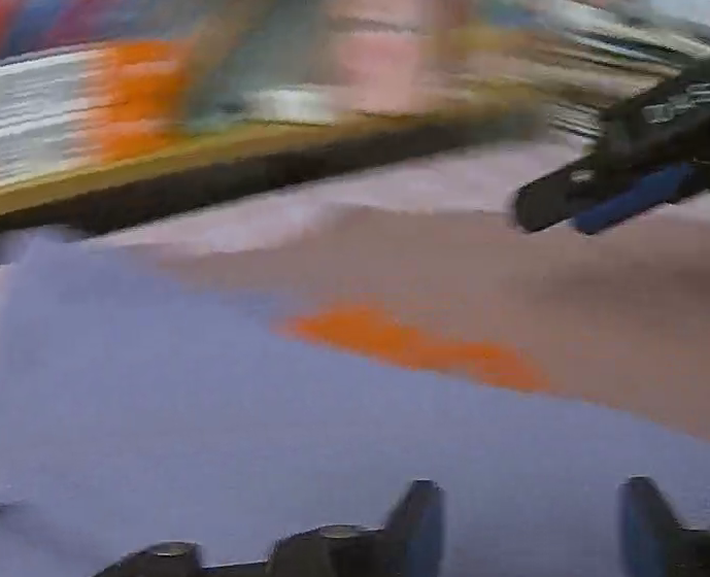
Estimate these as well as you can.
A string stretched from the lavender garment near column 173, row 415 to point column 92, row 45 would measure 12.9 inches.
The camera depth at point column 92, row 45 is 20.1 inches.
Measured from the camera, the closer of point column 62, row 475 and point column 455, row 144 is point column 62, row 475.
